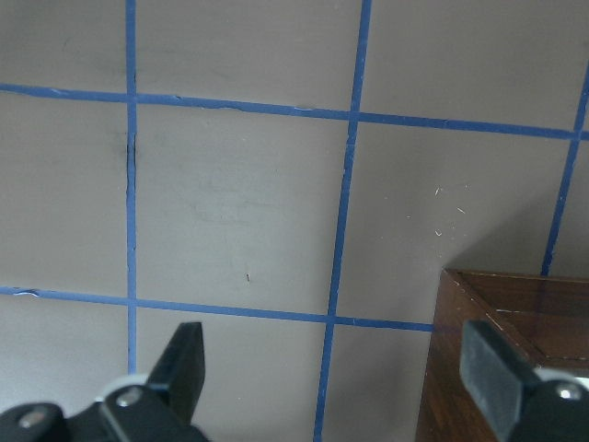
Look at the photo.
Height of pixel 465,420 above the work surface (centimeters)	12
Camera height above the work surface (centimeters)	47
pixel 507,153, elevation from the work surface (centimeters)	0
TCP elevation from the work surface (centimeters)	33
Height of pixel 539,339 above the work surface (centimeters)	17
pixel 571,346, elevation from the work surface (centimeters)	18
